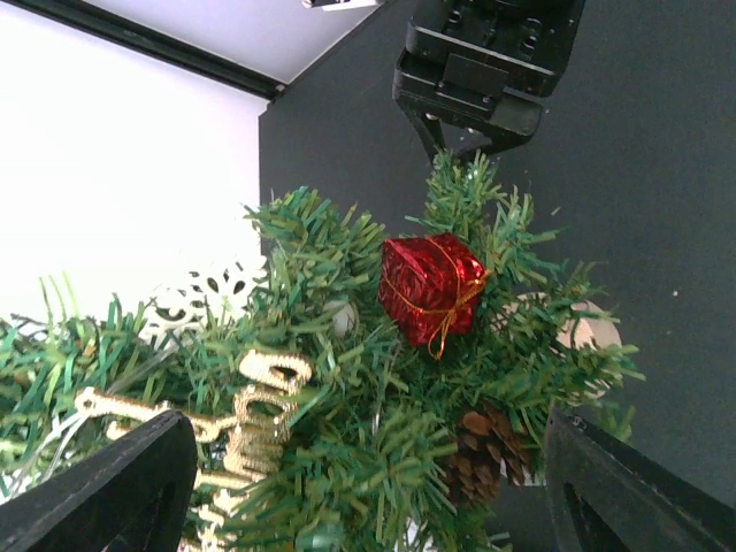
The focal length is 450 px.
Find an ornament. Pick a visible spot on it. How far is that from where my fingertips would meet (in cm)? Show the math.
Where the fingertips would meet: pixel (372, 435), depth ≈ 9.6 cm
Ornament: pixel (432, 278), depth ≈ 17.3 cm
Forward = object depth − fingertip depth = 17.3 − 9.6 = 7.7 cm
Right of the fingertips ≈ 2.4 cm
Down from the fingertips ≈ -3.3 cm
Total distance = √(forward² + right² + down²) = √(7.7² + 2.4² + (-3.3)²) = 8.7 cm
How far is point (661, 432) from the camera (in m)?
0.326
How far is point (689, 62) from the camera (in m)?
0.330
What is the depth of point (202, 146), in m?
0.749
